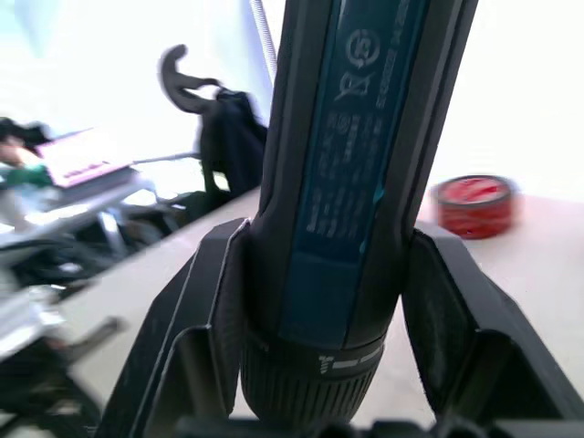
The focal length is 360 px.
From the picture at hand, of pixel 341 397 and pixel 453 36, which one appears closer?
pixel 453 36

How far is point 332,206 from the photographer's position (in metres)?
0.070

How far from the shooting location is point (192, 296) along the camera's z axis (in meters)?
0.063

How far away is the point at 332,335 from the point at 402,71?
55 millimetres

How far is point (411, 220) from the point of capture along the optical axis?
74 millimetres

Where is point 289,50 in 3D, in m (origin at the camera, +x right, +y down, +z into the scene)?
(-0.001, -0.031, 0.066)

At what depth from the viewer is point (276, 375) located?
0.278 feet

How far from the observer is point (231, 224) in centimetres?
8.5

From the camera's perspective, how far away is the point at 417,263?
7.5 cm

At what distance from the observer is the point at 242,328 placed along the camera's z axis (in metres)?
0.080

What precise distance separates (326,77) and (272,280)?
4.2 centimetres

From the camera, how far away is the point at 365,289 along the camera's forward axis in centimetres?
7.6

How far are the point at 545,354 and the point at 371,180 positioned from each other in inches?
1.61

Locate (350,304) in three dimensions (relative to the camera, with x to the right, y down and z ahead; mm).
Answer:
(12, 19, 76)

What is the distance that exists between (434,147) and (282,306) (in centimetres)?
4.5

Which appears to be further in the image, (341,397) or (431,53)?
(341,397)

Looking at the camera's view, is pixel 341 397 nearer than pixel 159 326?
No

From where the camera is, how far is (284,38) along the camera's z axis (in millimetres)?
68

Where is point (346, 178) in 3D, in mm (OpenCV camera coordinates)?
(10, -7, 68)

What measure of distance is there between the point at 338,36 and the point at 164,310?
0.186ft
